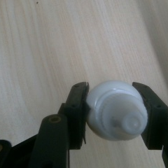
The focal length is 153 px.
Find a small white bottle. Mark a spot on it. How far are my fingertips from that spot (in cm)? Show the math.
Where the fingertips would meet: pixel (106, 92), depth: about 11.2 cm
Small white bottle: pixel (115, 113), depth: about 6.8 cm
Ahead = object depth - fingertip depth = 6.8 - 11.2 = -4.4 cm
Right of the fingertips: about 0.0 cm
Down from the fingertips: about 0.7 cm
Distance = sqrt(ahead^2 + right^2 + down^2) = sqrt((-4.4)^2 + 0.0^2 + 0.7^2) = 4.5 cm
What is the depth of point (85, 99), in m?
0.088
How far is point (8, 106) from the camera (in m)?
0.137
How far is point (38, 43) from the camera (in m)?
0.141
